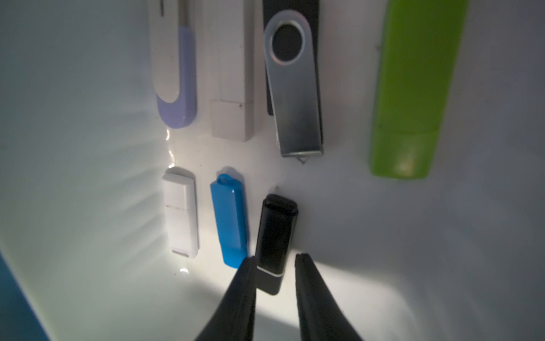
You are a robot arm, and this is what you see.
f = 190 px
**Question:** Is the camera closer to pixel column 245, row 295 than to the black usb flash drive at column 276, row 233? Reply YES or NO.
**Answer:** YES.

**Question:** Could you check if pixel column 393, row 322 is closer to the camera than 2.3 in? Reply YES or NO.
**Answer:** NO.

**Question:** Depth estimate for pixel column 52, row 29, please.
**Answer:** 3 in.

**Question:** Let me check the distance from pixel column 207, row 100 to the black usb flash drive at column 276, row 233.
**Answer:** 3 in.

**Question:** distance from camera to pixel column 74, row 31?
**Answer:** 3 in.

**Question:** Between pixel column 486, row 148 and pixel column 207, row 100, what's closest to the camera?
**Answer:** Pixel column 486, row 148.

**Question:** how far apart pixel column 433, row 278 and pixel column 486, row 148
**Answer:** 2 in.

